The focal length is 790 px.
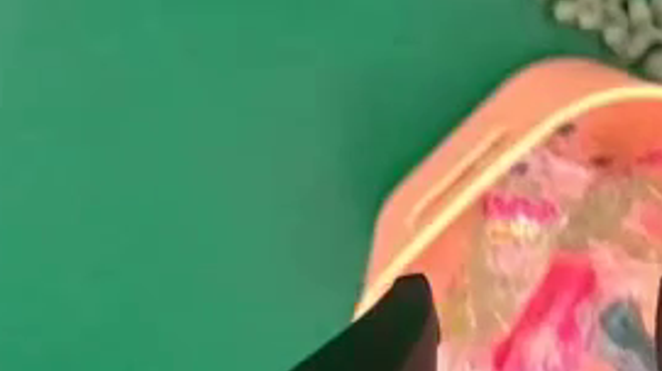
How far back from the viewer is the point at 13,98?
0.22 meters

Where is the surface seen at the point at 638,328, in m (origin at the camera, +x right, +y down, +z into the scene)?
(0.084, 0.039, 0.204)

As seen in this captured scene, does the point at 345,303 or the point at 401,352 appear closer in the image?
the point at 401,352

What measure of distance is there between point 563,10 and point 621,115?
4.0 centimetres

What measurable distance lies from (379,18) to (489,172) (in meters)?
0.07

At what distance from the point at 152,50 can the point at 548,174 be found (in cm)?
10.5

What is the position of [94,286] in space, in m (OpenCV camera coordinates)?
(-0.066, 0.029, 0.241)

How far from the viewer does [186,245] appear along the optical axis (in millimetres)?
235

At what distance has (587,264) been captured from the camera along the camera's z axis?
19.7 cm

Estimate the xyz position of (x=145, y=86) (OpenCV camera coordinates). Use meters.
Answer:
(-0.047, -0.026, 0.216)

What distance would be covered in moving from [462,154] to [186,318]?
0.342 ft

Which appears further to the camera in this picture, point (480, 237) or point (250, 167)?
point (250, 167)

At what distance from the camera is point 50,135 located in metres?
0.22

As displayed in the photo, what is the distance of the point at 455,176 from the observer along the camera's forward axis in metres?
0.19

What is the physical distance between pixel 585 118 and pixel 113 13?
0.391 ft

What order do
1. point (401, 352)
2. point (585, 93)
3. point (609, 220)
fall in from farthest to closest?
point (609, 220) → point (585, 93) → point (401, 352)

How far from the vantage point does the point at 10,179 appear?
227mm

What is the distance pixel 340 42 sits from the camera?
211mm

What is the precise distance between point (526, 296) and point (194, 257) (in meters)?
0.10

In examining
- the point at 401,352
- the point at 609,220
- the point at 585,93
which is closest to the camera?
the point at 401,352

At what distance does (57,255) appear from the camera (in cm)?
23.6

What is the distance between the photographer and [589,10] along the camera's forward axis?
7.78 inches
